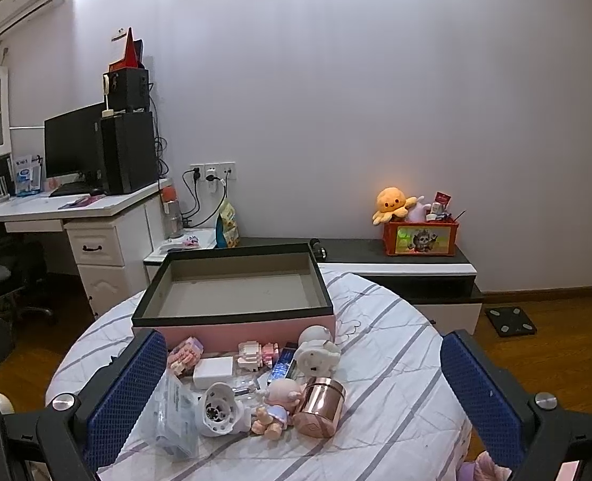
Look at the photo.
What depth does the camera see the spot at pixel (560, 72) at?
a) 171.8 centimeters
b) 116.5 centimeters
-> b
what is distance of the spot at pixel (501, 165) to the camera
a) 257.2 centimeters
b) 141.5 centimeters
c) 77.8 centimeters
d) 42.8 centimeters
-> b
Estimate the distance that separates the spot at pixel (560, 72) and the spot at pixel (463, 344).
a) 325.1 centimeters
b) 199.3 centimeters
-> b
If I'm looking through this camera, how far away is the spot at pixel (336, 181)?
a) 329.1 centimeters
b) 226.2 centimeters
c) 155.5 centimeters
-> c
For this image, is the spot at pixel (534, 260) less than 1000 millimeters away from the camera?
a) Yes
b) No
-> b
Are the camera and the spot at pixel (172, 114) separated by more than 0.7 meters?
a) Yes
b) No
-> a
